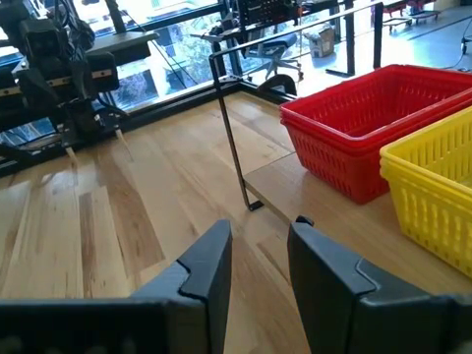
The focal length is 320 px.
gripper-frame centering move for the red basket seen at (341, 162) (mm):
right by 81, down by 25
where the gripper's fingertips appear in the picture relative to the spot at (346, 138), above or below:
below
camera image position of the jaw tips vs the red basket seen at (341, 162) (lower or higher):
lower
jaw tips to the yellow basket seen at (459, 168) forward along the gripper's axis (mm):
140
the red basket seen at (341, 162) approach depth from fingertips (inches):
6.2
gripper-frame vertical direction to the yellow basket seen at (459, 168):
down
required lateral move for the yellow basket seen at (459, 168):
right
